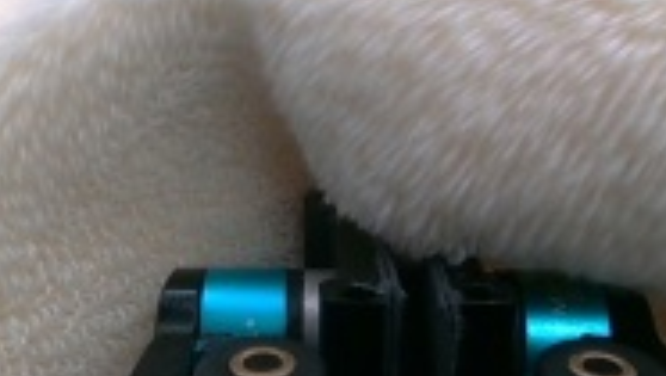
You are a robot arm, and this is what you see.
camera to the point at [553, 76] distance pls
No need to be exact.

Approx. 8 centimetres.

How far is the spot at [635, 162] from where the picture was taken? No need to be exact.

Approx. 8 centimetres.

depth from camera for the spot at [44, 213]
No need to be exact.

Approx. 10 centimetres.

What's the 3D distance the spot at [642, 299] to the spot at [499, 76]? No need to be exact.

Approx. 3 centimetres.

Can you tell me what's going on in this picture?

The camera looks past a black gripper with shiny blue parts at a soft, fuzzy, pale beige material that fills most of the view. A raised fold or mound of the material comes down close to the middle of the gripper. The picture is rather blurry.

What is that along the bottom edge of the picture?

It is a robot gripper, seen close up.

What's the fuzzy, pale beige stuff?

Soft, plush-looking material

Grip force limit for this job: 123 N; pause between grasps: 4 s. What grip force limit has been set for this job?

The grip force limit is 123 N.

